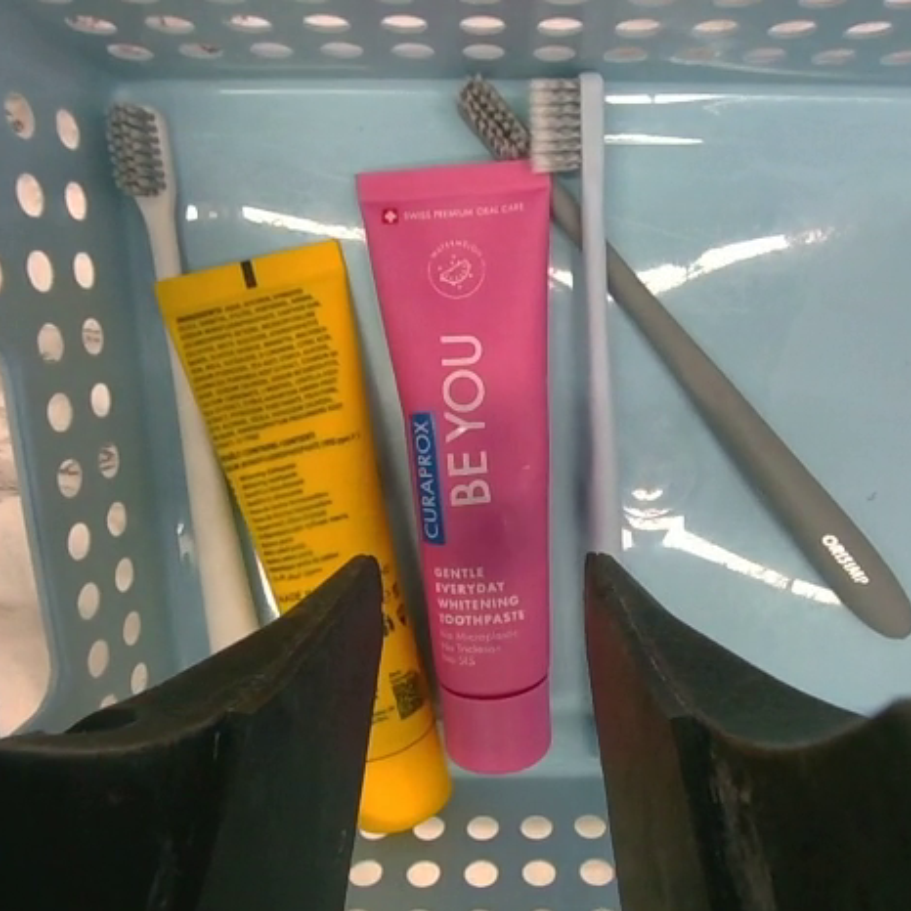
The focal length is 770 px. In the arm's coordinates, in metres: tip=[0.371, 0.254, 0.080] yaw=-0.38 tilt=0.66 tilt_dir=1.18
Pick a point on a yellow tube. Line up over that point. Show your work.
Yellow tube: pixel (260, 327)
Spot straight below the gripper: (487, 524)
Error right in the image: about -0.053 m
Error up in the image: about 0.048 m
Image right, in the arm's axes = (cos(yaw), sin(yaw)) = (cos(-0.38), sin(-0.38)) = (0.929, -0.371)
Image up, in the arm's axes = (-sin(yaw), cos(yaw)) = (0.371, 0.929)
Move = error right * image right + error up * image up = -0.053 * (0.929, -0.371) + 0.048 * (0.371, 0.929) = (-0.031, 0.064) m
Target = tip + move = (0.371, 0.254) + (-0.031, 0.064) = (0.340, 0.318) m
Distance to move = sqrt((-0.031)^2 + 0.064^2) = 0.071 m
Lined up to begin with (within 0.02 m)? 0.071 >= 0.02, so no
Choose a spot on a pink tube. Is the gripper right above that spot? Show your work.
Pink tube: pixel (456, 233)
Spot straight below the gripper: (487, 524)
Error right in the image: about -0.006 m
Error up in the image: about 0.068 m
Image right, in the arm's axes = (cos(yaw), sin(yaw)) = (cos(-0.38), sin(-0.38)) = (0.929, -0.371)
Image up, in the arm's axes = (-sin(yaw), cos(yaw)) = (0.371, 0.929)
Move = error right * image right + error up * image up = -0.006 * (0.929, -0.371) + 0.068 * (0.371, 0.929) = (0.020, 0.065) m
Target = tip + move = (0.371, 0.254) + (0.020, 0.065) = (0.391, 0.319) m
Distance to move = sqrt(0.020^2 + 0.065^2) = 0.068 m
Lined up (within 0.02 m)? 0.068 >= 0.02, so no
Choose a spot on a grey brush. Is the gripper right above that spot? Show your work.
Grey brush: pixel (816, 522)
Spot straight below the gripper: (487, 524)
Error right in the image: about 0.087 m
Error up in the image: about -0.006 m
Image right, in the arm's axes = (cos(yaw), sin(yaw)) = (cos(-0.38), sin(-0.38)) = (0.929, -0.371)
Image up, in the arm's axes = (-sin(yaw), cos(yaw)) = (0.371, 0.929)
Move = error right * image right + error up * image up = 0.087 * (0.929, -0.371) + (-0.006) * (0.371, 0.929) = (0.079, -0.038) m
Target = tip + move = (0.371, 0.254) + (0.079, -0.038) = (0.450, 0.216) m
Distance to move = sqrt(0.079^2 + (-0.038)^2) = 0.088 m
Lined up (within 0.02 m)? 0.088 >= 0.02, so no
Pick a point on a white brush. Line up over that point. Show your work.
White brush: pixel (135, 128)
Spot straight below the gripper: (487, 524)
Error right in the image: about -0.077 m
Error up in the image: about 0.092 m
Image right, in the arm's axes = (cos(yaw), sin(yaw)) = (cos(-0.38), sin(-0.38)) = (0.929, -0.371)
Image up, in the arm's axes = (-sin(yaw), cos(yaw)) = (0.371, 0.929)
Move = error right * image right + error up * image up = -0.077 * (0.929, -0.371) + 0.092 * (0.371, 0.929) = (-0.037, 0.114) m
Target = tip + move = (0.371, 0.254) + (-0.037, 0.114) = (0.334, 0.368) m
Distance to move = sqrt((-0.037)^2 + 0.114^2) = 0.120 m
Lined up to begin with (within 0.02 m)? 0.120 >= 0.02, so no
